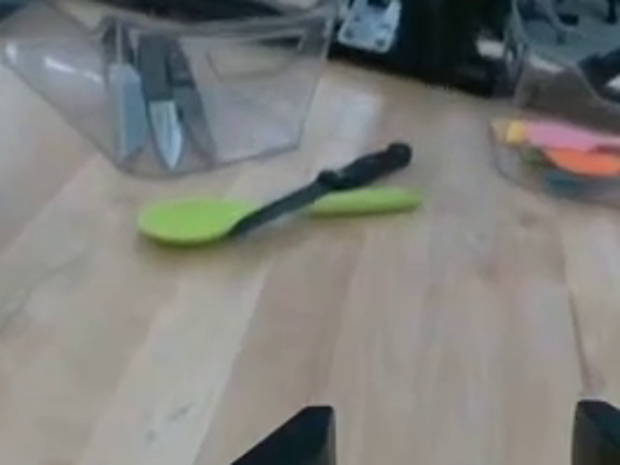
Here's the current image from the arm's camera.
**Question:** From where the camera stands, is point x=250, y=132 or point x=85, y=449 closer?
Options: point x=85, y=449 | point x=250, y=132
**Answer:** point x=85, y=449

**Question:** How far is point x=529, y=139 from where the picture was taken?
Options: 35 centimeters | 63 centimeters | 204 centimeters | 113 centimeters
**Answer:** 63 centimeters

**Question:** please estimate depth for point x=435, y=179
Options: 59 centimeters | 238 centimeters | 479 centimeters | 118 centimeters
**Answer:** 59 centimeters

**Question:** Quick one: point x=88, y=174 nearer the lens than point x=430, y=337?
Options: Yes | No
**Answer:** No

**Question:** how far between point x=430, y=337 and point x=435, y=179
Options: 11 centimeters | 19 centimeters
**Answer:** 19 centimeters

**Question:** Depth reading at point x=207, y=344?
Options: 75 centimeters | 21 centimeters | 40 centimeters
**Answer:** 40 centimeters

